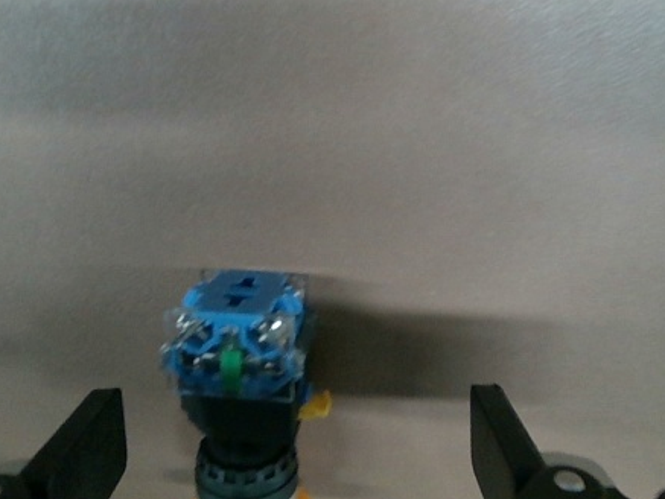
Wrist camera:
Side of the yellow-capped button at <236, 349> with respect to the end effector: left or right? left
